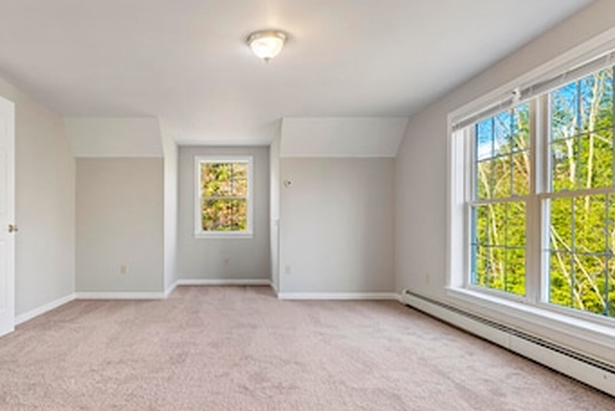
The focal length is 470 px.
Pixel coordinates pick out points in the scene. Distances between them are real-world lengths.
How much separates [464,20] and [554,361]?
2.20 metres

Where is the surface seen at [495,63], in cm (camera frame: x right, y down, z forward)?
(141, -109, 412)

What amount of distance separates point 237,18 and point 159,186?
352cm

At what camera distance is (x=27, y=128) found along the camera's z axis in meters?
4.37

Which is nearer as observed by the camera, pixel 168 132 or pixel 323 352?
pixel 323 352

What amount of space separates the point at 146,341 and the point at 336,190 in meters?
3.45

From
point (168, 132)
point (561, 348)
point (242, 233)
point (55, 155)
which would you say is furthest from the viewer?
point (242, 233)

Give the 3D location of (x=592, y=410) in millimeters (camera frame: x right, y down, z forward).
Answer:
(1367, 1024, 2537)

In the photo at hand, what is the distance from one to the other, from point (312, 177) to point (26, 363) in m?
4.19

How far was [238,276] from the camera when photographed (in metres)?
7.39

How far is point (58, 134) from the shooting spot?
525 cm

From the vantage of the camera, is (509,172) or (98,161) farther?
(98,161)

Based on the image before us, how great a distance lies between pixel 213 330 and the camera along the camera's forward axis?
4022 mm

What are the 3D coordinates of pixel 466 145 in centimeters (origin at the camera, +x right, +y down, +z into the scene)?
(144, -55, 487)

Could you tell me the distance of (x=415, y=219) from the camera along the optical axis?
5.70 metres

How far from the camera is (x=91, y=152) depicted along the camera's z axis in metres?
5.77

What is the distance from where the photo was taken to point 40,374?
2572 millimetres

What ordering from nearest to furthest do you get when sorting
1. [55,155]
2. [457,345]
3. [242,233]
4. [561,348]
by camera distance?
[561,348] → [457,345] → [55,155] → [242,233]

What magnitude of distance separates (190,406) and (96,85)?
3198 mm

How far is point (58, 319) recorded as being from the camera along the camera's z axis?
4234 mm

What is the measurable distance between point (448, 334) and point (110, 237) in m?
4.15

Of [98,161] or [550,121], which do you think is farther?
[98,161]

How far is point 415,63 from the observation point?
4.02 m
